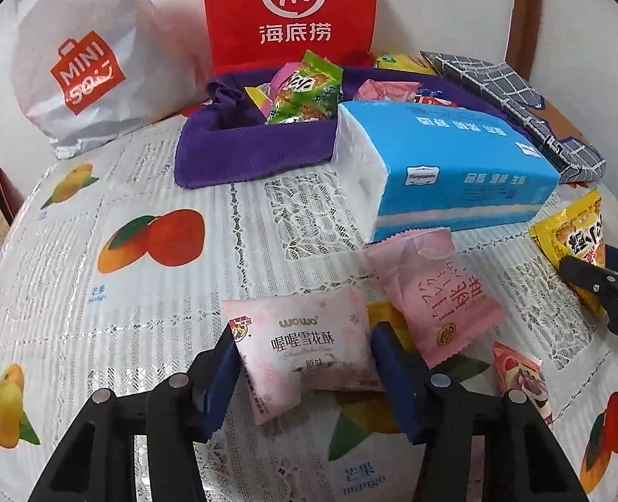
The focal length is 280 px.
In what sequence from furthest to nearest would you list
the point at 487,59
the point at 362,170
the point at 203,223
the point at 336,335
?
the point at 487,59, the point at 203,223, the point at 362,170, the point at 336,335

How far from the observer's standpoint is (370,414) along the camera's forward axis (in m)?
0.096

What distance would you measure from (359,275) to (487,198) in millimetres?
95

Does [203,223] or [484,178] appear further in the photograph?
[203,223]

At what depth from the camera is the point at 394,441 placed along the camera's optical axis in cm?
8.7

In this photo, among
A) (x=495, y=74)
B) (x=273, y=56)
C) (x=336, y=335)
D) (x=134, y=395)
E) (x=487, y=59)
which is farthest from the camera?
(x=487, y=59)

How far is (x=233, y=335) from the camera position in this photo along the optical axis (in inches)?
3.79

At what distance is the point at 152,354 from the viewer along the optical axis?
113 millimetres

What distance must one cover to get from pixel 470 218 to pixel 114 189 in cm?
28.7

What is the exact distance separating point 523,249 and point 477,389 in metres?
0.119

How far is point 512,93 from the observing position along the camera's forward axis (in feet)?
1.166

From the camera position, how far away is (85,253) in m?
0.154

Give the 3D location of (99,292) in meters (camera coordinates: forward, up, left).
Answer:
(0.135, -0.025, 0.131)

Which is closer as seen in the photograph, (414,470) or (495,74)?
(414,470)

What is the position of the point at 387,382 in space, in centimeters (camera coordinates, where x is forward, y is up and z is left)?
(8.3, -4.4, -2.6)

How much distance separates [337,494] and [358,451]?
2.0 centimetres

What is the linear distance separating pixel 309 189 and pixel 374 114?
0.230ft

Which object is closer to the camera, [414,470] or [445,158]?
[414,470]

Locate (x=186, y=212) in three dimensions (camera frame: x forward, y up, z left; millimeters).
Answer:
(179, 27, 86)

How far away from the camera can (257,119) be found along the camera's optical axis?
10.47 inches

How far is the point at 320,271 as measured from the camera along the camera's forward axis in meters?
0.148

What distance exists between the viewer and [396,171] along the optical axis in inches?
4.67
